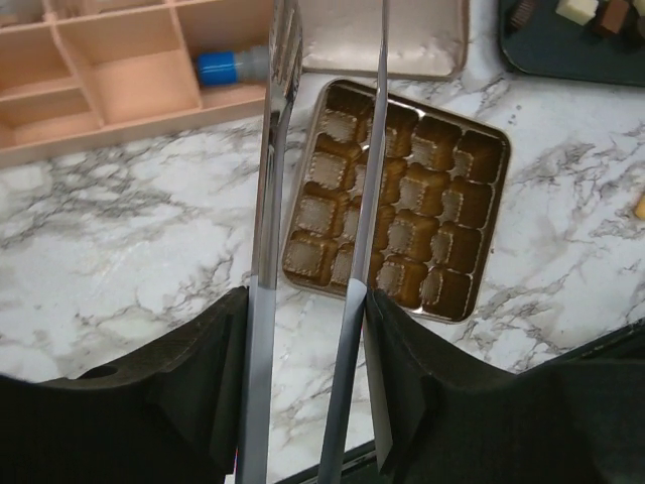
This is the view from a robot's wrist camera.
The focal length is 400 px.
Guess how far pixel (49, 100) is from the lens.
Approximately 30.6 centimetres.
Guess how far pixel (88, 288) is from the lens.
Approximately 35.5 centimetres.
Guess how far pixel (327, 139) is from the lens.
Approximately 35.7 centimetres.
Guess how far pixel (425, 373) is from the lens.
Approximately 6.9 centimetres.
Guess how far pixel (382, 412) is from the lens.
Approximately 10.1 centimetres.
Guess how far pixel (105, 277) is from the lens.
Approximately 35.8 centimetres.
